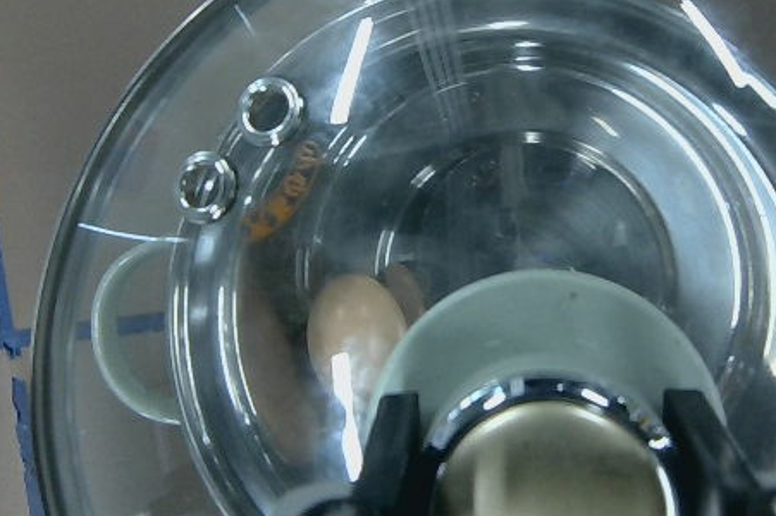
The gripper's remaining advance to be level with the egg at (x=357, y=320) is 0.119 meters.
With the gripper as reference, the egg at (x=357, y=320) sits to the left.
